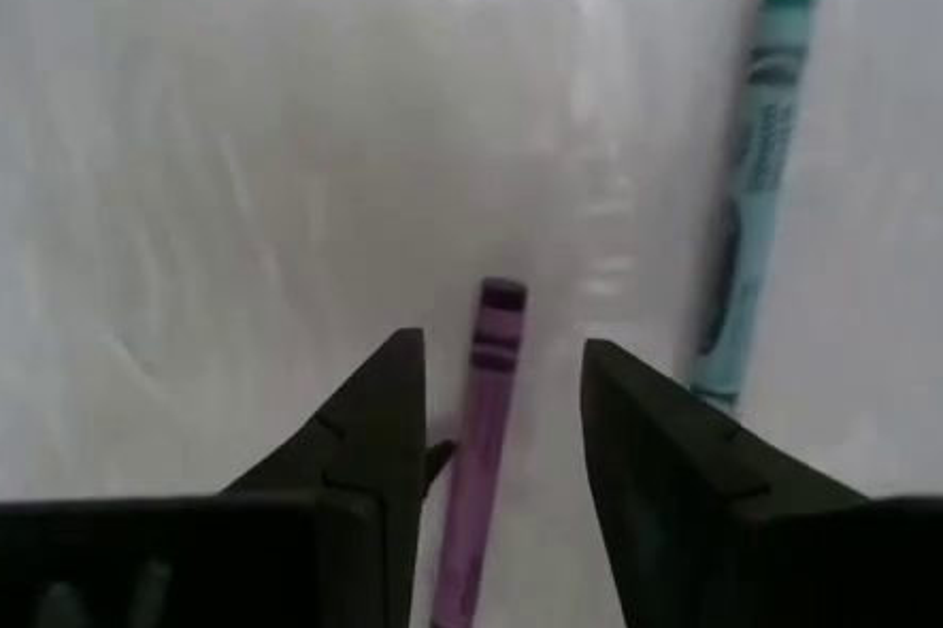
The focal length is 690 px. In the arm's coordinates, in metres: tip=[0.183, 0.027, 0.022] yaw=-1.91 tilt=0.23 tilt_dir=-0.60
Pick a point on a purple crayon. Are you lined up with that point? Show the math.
Purple crayon: at (477, 428)
Going straight down, the gripper lands at: (499, 346)
Offset right in the picture ≈ -0.003 m
Offset up in the picture ≈ -0.016 m
Picture right, in the arm's axes = (cos(yaw), sin(yaw)) = (cos(-1.91), sin(-1.91)) = (-0.333, -0.943)
Picture up, in the arm's axes = (-sin(yaw), cos(yaw)) = (0.943, -0.333)
Move = offset right × picture right + offset up × picture up = -0.003 × (-0.333, -0.943) + (-0.016) × (0.943, -0.333) = (-0.014, 0.008) m
New position = tip + move = (0.183, 0.027) + (-0.014, 0.008) = (0.169, 0.035) m
Distance to move = √((-0.014)² + 0.008²) = 0.016 m
Lined up (within 0.02 m)? 0.016 < 0.02, so yes
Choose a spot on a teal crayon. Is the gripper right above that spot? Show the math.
Teal crayon: at (752, 186)
Going straight down, the gripper lands at: (499, 346)
Offset right in the picture ≈ 0.045 m
Offset up in the picture ≈ 0.029 m
Picture right, in the arm's axes = (cos(yaw), sin(yaw)) = (cos(-1.91), sin(-1.91)) = (-0.333, -0.943)
Picture up, in the arm's axes = (-sin(yaw), cos(yaw)) = (0.943, -0.333)
Move = offset right × picture right + offset up × picture up = 0.045 × (-0.333, -0.943) + 0.029 × (0.943, -0.333) = (0.012, -0.052) m
New position = tip + move = (0.183, 0.027) + (0.012, -0.052) = (0.195, -0.025) m
Distance to move = √(0.012² + (-0.052)²) = 0.053 m
Lined up (within 0.02 m)? 0.053 ≥ 0.02, so no
